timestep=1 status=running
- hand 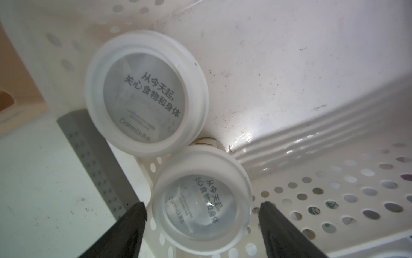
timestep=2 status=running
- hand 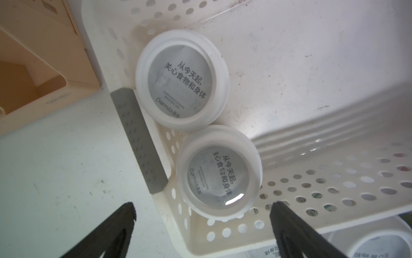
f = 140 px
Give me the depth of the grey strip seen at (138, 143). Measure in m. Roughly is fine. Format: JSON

{"estimate_m": 0.11}

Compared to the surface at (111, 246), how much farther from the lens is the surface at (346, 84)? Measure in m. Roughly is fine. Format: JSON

{"estimate_m": 0.09}

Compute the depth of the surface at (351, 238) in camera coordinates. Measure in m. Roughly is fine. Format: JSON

{"estimate_m": 0.12}

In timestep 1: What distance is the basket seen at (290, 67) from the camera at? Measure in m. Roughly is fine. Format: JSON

{"estimate_m": 0.14}

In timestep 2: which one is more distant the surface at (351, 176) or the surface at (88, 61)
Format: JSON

{"estimate": "surface at (88, 61)"}

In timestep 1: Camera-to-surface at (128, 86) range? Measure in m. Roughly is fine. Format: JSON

{"estimate_m": 0.09}

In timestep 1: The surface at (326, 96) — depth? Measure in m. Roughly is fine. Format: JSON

{"estimate_m": 0.15}

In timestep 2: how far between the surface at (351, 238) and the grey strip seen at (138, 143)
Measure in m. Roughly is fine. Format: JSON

{"estimate_m": 0.18}

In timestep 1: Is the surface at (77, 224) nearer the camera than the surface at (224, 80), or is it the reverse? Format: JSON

{"estimate": "surface at (224, 80)"}

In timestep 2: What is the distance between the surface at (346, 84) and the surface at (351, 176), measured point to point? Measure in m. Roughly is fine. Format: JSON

{"estimate_m": 0.10}

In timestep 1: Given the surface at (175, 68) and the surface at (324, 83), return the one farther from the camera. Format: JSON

{"estimate": "surface at (324, 83)"}

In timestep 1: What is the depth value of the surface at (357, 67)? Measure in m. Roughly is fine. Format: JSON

{"estimate_m": 0.14}

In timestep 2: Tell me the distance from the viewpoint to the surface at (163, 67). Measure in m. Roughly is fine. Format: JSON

{"estimate_m": 0.11}

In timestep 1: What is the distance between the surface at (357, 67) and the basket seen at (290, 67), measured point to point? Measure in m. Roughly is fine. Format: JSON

{"estimate_m": 0.07}

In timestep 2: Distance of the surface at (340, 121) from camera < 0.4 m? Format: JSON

{"estimate": true}

